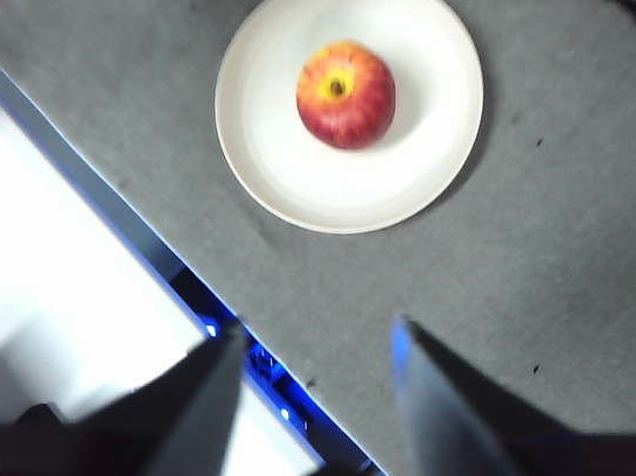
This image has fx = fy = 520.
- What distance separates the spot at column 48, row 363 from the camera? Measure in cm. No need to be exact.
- Depth: 42 cm.
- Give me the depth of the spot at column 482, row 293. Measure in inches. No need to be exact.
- That's 15 in.
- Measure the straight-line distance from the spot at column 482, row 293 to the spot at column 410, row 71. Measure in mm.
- Straight line: 178 mm.
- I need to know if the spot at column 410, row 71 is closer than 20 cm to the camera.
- no
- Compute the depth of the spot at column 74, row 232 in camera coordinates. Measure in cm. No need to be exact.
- Close to 43 cm.
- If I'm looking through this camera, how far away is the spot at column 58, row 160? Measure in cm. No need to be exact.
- Maybe 44 cm.
